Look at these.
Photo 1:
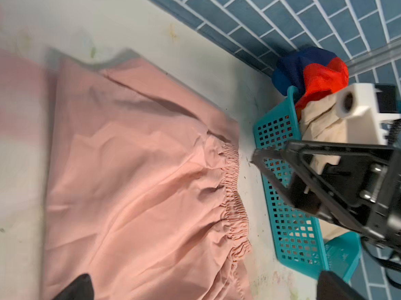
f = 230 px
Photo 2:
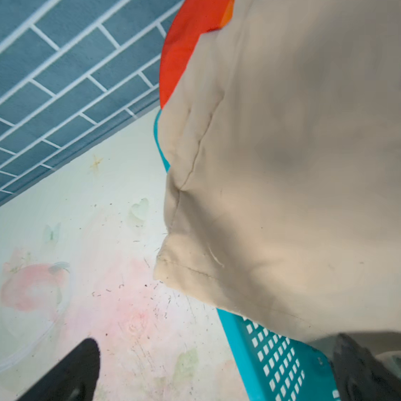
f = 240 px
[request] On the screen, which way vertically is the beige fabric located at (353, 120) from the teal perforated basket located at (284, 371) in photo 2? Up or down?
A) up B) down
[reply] A
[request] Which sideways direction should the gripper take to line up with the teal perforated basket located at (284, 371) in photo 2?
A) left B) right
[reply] B
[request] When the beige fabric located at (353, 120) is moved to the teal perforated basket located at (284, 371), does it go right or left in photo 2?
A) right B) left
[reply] B
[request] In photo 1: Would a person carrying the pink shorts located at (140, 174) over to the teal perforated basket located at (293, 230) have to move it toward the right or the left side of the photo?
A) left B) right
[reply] B
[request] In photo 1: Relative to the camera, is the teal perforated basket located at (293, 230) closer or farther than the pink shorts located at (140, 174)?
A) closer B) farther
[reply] B
